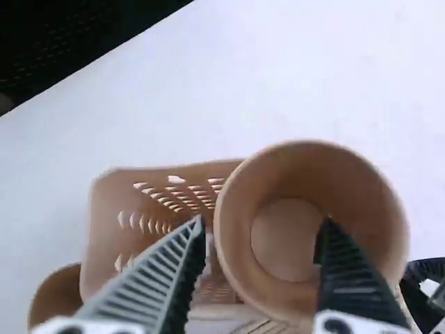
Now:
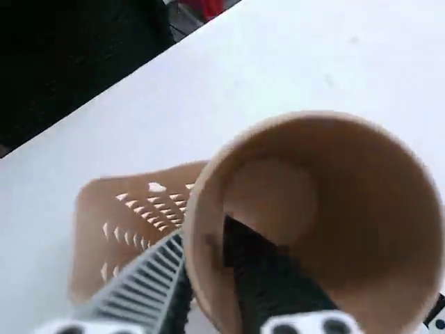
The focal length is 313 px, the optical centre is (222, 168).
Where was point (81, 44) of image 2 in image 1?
out of view
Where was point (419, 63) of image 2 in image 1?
out of view
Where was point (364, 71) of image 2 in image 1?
[405, 54]
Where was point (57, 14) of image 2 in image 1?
out of view
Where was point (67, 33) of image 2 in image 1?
out of view
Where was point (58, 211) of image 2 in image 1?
[65, 177]
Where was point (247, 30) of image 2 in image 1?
out of view
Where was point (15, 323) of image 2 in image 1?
[19, 289]
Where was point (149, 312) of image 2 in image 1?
on the gripper
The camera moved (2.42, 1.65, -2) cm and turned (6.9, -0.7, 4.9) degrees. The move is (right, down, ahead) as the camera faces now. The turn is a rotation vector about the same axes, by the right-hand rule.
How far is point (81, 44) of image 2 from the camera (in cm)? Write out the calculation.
Same point in image 1: out of view, so can't triangulate
Depth ≈ 58.7 cm
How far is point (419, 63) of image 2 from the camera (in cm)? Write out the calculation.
Same point in image 1: out of view, so can't triangulate
Depth ≈ 35.5 cm
